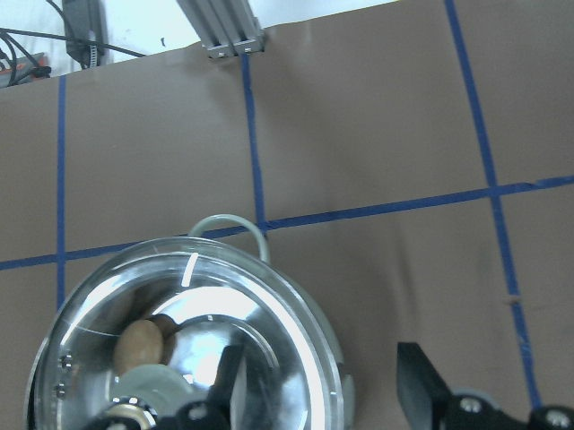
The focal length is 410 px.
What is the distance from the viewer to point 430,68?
448 mm

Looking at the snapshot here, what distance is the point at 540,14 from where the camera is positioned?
0.437 meters

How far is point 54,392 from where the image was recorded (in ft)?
1.082

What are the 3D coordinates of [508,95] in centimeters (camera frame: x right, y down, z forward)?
(22.4, -12.1, 42.9)

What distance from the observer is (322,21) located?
0.480 m

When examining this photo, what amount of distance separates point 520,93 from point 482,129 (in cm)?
5.4

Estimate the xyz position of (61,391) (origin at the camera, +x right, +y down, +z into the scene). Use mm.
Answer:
(-187, 145, 334)

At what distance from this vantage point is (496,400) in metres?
0.383

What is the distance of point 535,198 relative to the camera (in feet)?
1.334

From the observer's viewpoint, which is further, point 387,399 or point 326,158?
point 326,158

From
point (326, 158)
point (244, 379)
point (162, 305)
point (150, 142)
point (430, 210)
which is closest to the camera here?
point (244, 379)

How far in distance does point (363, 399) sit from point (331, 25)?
405mm

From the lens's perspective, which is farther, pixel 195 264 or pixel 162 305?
pixel 162 305

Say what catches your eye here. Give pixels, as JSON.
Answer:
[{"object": "lid", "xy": [268, 331]}]

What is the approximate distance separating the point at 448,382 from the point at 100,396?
0.318m

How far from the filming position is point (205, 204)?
46.5 cm

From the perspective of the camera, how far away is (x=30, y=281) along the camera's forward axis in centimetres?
48.5

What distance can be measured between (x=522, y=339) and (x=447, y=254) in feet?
0.332
